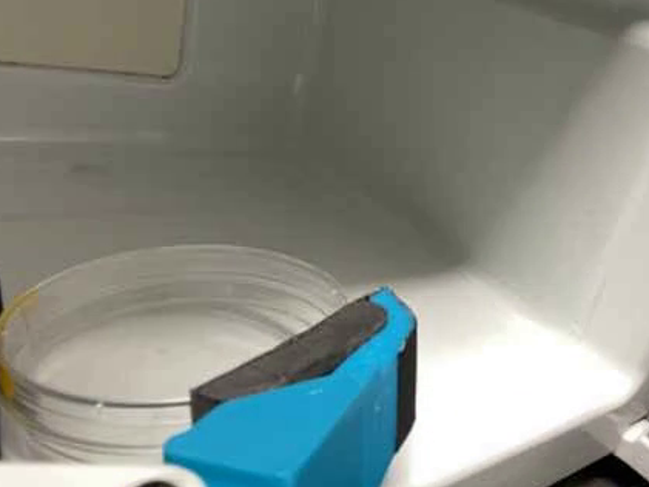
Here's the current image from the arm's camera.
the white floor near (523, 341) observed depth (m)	0.313
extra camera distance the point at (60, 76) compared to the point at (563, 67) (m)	0.094
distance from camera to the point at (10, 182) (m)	0.365
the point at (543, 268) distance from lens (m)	0.329
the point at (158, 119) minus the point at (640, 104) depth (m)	0.166
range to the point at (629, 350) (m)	0.291
